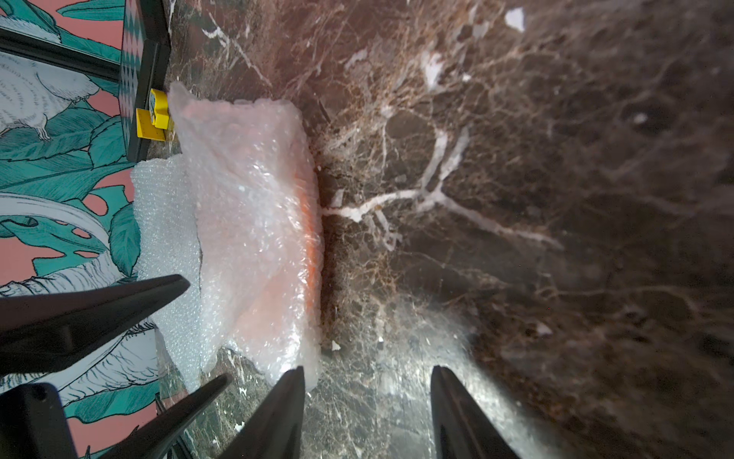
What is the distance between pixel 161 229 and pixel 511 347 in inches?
20.63

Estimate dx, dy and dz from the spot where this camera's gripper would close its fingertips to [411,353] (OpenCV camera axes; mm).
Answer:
(22, 1, 25)

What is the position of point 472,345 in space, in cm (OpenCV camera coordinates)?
(4.3, 4.0, 10.1)

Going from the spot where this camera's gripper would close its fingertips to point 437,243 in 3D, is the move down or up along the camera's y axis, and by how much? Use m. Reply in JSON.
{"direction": "up", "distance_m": 0.047}

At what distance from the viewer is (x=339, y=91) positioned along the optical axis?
14.2 cm

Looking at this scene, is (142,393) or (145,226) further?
(142,393)

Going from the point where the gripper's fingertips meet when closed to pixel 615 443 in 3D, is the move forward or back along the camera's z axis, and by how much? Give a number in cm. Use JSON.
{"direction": "back", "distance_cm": 2.1}

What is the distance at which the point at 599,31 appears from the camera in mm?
72

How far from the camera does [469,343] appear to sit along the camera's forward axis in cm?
10.2

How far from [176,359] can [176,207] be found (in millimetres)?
226

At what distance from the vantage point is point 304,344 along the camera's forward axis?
146mm

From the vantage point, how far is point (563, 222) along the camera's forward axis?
0.080 meters

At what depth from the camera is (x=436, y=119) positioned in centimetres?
10.5

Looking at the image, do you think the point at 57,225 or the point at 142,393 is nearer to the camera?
the point at 57,225

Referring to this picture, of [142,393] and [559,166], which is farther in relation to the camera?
[142,393]

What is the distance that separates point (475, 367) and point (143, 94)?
547 mm

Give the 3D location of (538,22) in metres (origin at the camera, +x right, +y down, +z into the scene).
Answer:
(0.055, -0.063, 0.081)

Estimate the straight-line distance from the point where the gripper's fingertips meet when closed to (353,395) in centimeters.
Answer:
6.4

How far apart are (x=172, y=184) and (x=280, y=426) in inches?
15.81

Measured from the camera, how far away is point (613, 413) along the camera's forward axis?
0.075m

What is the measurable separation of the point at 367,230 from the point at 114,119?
0.791 m

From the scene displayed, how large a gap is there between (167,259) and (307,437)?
1.255ft

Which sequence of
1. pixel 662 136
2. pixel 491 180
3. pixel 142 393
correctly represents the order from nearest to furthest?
pixel 662 136
pixel 491 180
pixel 142 393

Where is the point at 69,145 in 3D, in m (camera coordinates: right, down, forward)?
(-0.627, -0.180, 0.548)

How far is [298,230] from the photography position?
0.138 meters

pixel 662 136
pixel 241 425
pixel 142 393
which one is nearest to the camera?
pixel 662 136

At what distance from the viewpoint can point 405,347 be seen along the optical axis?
122 mm
